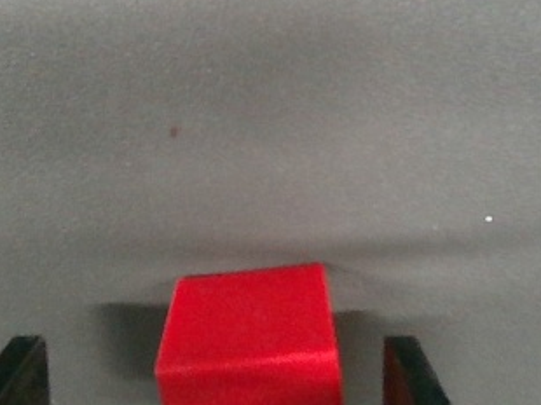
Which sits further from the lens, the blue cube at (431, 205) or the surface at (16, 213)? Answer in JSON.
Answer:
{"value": null}
Is there a red cube in this image? Answer in JSON.
Answer:
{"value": true}
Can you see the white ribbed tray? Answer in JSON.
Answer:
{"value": false}
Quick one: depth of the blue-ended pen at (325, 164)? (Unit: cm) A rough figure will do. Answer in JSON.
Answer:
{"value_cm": null}
